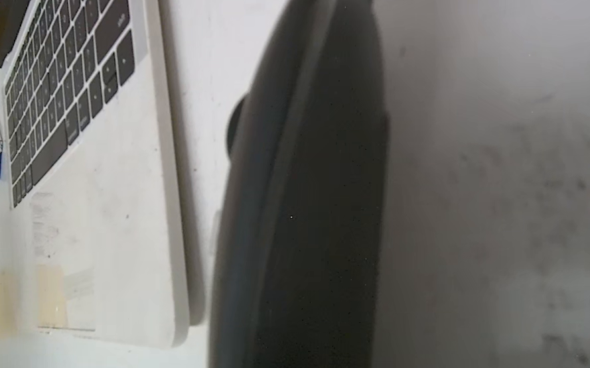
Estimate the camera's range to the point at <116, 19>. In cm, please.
18.0 cm
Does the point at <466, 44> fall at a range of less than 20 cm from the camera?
Yep
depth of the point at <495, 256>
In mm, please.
77 mm
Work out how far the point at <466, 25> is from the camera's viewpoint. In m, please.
0.079 m
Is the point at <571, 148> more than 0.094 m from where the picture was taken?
Nope
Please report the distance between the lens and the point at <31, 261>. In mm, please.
320 mm
